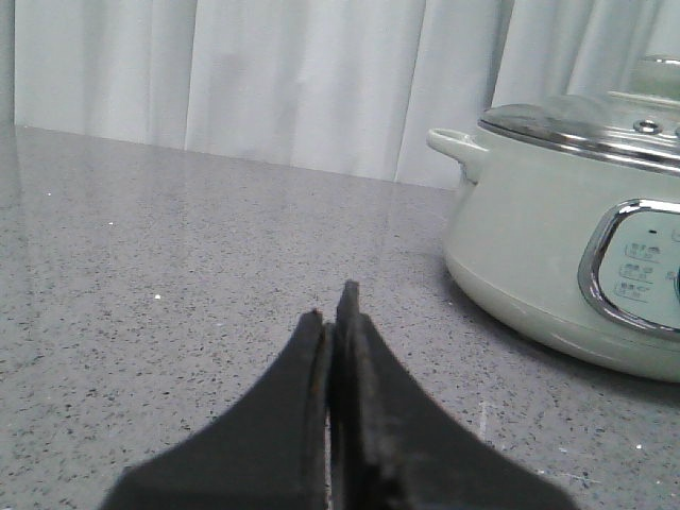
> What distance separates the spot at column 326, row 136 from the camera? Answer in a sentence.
From the lens, the spot at column 326, row 136 is about 769 millimetres away.
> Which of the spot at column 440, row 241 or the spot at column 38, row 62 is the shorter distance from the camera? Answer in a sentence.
In the depth comparison of the spot at column 440, row 241 and the spot at column 38, row 62, the closer one is the spot at column 440, row 241.
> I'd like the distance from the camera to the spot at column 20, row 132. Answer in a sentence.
In this image, the depth of the spot at column 20, row 132 is roughly 740 millimetres.
